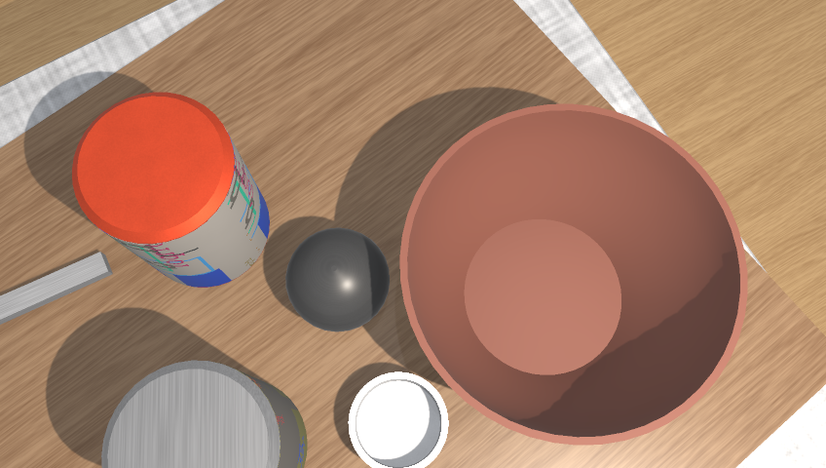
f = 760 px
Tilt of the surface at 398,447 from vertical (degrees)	90°
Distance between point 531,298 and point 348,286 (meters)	0.113 meters
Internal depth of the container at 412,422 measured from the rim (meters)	0.016 meters
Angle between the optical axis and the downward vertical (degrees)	15°
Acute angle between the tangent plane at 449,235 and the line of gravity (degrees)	27°
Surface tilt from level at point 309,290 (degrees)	36°
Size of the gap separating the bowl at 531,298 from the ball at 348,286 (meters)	0.020 meters
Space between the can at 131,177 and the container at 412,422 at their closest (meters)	0.096 meters
